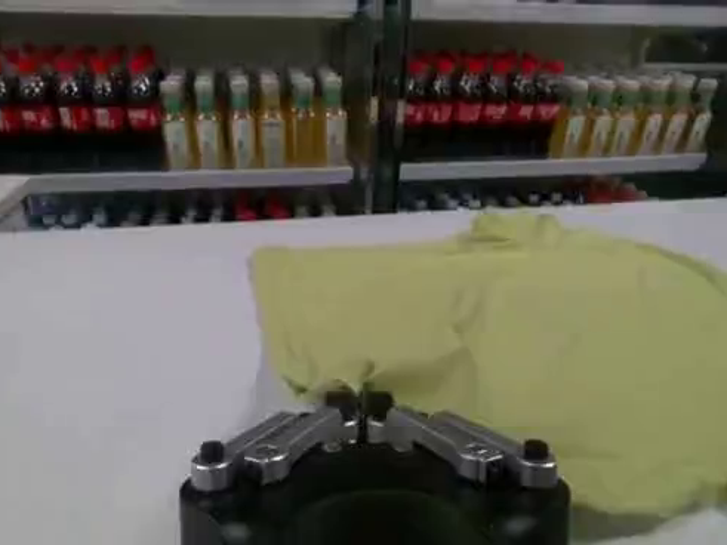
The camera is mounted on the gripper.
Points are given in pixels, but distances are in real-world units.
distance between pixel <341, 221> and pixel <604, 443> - 434 millimetres
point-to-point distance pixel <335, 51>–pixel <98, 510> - 1247 millimetres
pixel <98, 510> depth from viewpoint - 260 millimetres
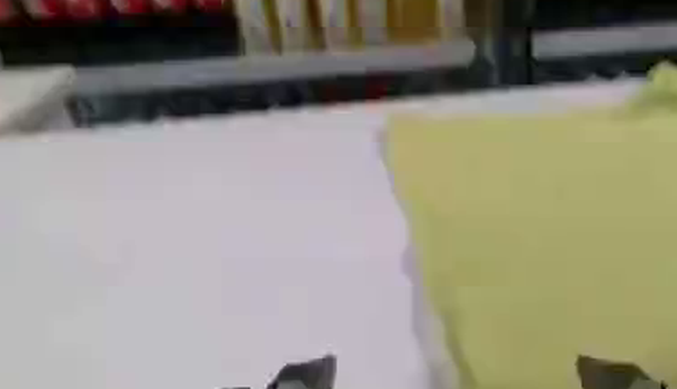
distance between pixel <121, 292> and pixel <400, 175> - 224 millimetres
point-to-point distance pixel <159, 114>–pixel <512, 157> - 971 millimetres
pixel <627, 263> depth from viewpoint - 346 millimetres
